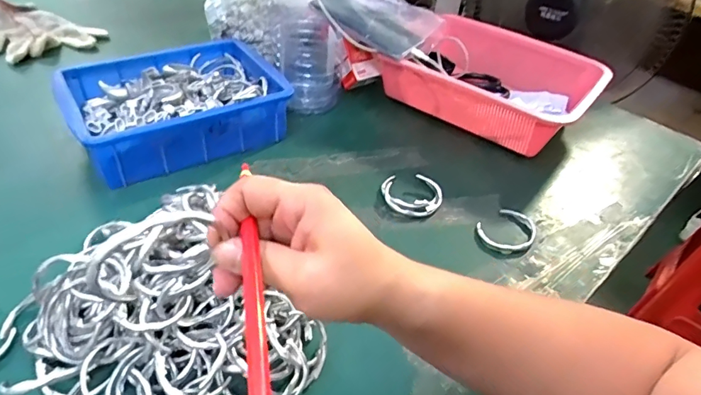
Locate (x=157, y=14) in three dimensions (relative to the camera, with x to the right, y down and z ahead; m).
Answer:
(-0.399, -0.378, 0.966)

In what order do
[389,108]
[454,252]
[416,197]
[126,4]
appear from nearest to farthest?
[454,252] < [416,197] < [389,108] < [126,4]

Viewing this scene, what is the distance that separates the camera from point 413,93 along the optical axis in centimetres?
65.2

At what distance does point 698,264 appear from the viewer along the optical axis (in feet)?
3.770

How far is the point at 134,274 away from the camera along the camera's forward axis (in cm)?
35.3

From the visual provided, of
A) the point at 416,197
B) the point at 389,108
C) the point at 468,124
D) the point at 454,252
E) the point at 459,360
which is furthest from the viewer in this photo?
the point at 389,108

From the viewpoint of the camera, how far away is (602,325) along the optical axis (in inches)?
11.83

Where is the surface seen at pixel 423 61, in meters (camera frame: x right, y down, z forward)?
(0.099, -0.184, 0.634)

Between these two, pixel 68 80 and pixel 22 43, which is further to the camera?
pixel 22 43

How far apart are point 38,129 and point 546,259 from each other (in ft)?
2.047

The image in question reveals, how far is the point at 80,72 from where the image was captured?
57.2 cm

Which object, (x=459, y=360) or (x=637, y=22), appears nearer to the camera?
(x=459, y=360)

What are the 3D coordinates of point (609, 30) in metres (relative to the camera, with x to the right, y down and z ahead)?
(0.454, -0.292, 0.820)

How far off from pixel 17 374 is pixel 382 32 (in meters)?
0.540

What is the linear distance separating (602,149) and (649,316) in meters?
0.837

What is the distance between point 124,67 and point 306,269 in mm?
493

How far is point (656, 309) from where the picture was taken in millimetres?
1222

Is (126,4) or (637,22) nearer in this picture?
(637,22)

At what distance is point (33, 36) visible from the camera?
71.7 cm

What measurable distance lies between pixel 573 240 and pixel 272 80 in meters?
0.396

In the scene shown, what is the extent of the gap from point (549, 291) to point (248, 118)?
37.9cm

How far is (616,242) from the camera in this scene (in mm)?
516

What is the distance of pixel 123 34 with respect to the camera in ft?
3.115
